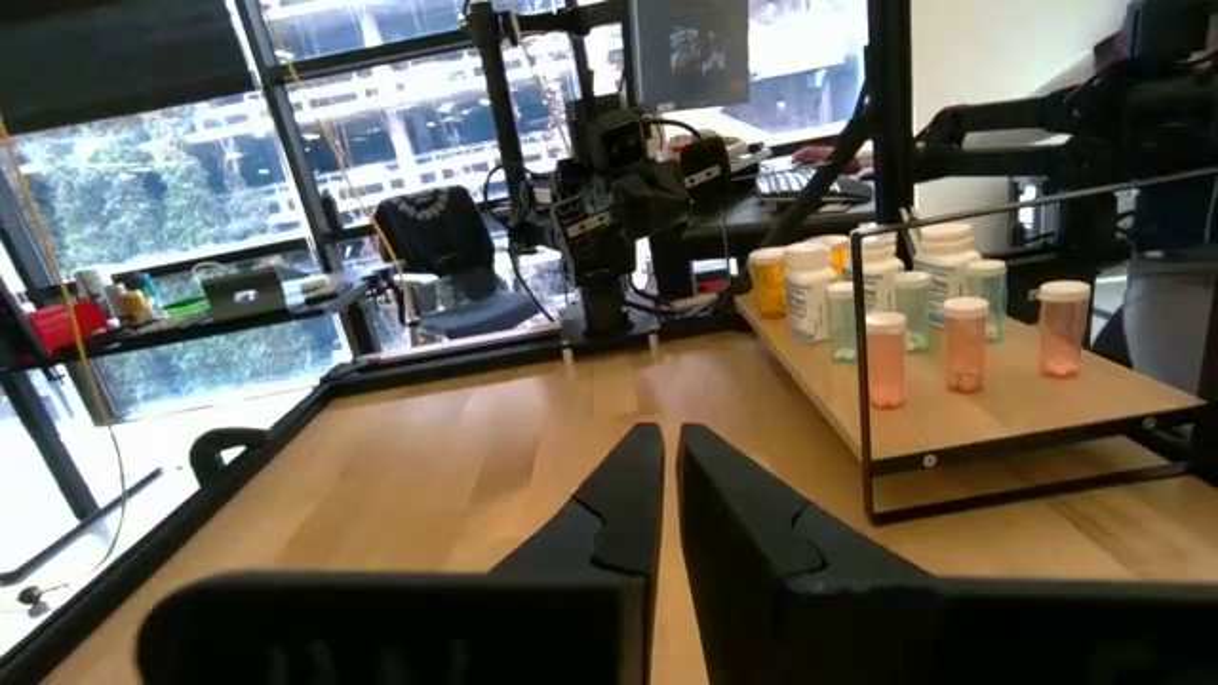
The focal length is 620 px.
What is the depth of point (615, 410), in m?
0.603
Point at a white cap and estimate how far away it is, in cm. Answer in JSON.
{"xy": [1059, 292], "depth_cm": 39.1}
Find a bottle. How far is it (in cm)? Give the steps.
Location: (965, 311)
Edge pixels: (966, 297), (966, 392)
Span in pixels = 392 - 297 = 95 px
Physical span ~ 6.5 cm
Depth = focal length * physical span / span in pixels = 620 * 6.5 / 95 = 42.4 cm
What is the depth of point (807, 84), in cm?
314.5
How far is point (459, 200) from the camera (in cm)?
287.8
